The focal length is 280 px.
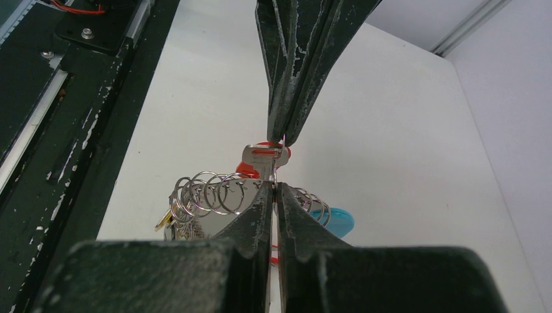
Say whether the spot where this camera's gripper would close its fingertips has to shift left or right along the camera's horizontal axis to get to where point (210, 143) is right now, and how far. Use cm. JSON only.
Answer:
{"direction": "left", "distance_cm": 8.8}

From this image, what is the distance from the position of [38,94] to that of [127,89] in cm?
9.2

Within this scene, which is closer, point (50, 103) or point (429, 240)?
point (50, 103)

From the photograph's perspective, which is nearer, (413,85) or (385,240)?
(385,240)

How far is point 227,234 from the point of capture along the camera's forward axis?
8.3 centimetres

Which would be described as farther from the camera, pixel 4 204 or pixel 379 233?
pixel 379 233

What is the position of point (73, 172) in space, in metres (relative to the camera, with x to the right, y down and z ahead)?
(-0.216, 0.016, 0.291)

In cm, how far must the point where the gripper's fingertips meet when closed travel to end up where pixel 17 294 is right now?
25.4

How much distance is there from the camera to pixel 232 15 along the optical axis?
0.50 m

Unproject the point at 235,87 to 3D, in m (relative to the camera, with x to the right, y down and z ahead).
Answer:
(-0.066, -0.107, 0.429)

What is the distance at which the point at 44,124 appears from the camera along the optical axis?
0.30 m

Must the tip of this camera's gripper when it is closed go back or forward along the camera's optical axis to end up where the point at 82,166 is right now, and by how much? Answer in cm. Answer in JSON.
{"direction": "forward", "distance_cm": 15.3}

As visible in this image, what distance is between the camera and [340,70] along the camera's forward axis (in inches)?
21.67

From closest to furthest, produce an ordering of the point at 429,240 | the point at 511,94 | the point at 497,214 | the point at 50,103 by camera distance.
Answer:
the point at 50,103 → the point at 429,240 → the point at 497,214 → the point at 511,94

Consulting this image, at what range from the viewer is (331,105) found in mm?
495

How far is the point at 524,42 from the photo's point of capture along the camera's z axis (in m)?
0.60

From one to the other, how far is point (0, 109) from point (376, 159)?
49.8 centimetres

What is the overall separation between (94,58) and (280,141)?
34.2 cm

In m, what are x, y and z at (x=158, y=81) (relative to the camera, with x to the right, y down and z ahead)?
(-0.165, -0.104, 0.382)

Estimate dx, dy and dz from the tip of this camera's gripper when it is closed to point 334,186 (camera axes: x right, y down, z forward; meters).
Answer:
(0.086, 0.028, 0.269)

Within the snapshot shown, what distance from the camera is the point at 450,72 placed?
28.96 inches

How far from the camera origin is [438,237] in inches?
17.91

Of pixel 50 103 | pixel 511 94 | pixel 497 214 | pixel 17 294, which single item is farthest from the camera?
pixel 511 94

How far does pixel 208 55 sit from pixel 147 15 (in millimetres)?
109

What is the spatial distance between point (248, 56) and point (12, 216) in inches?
14.39

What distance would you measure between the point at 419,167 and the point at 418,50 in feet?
1.22

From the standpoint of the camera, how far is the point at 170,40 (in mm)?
421
